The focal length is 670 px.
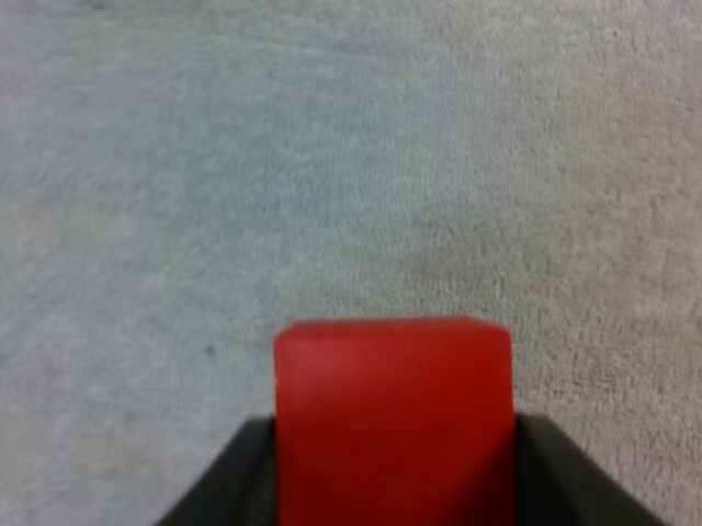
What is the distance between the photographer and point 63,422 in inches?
9.44

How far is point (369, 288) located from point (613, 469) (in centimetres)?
11.2

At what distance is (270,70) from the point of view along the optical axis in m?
0.248

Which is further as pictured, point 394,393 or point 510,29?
point 510,29

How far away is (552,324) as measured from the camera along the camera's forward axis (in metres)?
0.249

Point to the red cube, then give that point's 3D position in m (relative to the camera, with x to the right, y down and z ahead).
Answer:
[394,411], at (0.006, 0.023, 0.109)

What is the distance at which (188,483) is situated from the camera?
241 millimetres

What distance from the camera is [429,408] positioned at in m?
0.109

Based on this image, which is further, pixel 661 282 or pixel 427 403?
pixel 661 282

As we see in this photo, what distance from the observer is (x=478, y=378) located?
4.32 inches

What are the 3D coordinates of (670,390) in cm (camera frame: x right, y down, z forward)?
(11.6, 4.4, 25.0)

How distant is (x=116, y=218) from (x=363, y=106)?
99 mm

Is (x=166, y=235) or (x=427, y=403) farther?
(x=166, y=235)

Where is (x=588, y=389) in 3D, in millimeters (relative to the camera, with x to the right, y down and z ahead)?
(85, 43, 248)

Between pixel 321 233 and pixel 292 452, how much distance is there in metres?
0.146

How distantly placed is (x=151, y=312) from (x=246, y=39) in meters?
0.106

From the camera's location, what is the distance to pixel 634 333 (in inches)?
9.84

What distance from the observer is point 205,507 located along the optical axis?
80mm
